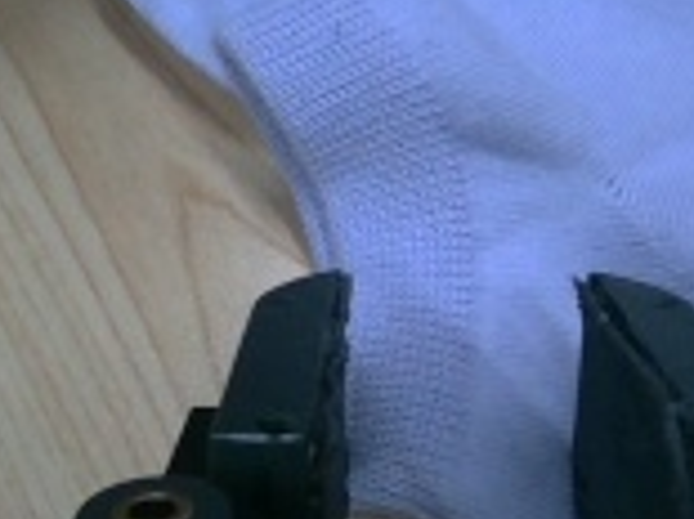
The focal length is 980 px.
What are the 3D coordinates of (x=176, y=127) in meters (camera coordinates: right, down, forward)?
(-0.024, -0.019, 0.141)

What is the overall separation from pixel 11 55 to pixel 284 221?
5.3 cm

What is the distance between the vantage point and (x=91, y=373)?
0.402 feet

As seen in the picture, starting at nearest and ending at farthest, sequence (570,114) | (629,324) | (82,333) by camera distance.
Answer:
(629,324)
(570,114)
(82,333)

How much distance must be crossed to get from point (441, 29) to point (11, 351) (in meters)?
0.068

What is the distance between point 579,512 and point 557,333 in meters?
0.017

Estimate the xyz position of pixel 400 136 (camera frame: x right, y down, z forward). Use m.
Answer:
(0.006, -0.013, 0.100)

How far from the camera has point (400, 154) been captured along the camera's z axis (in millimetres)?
100

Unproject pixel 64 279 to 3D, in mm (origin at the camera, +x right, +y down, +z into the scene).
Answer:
(-37, 3, 130)

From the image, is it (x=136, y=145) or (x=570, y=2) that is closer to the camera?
(x=570, y=2)

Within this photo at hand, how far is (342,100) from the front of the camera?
0.100 metres

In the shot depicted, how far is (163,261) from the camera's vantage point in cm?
13.0

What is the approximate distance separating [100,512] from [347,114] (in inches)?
1.94

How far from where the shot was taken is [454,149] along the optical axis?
10.0 cm

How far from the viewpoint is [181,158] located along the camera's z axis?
5.43 inches

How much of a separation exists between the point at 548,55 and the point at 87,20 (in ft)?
0.252

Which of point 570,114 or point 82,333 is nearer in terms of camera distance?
point 570,114

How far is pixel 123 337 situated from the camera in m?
0.125

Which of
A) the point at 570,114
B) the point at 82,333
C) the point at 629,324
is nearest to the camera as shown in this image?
the point at 629,324

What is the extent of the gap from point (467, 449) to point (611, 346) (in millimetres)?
18

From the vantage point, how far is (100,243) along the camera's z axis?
132 millimetres

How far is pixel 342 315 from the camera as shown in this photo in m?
0.091
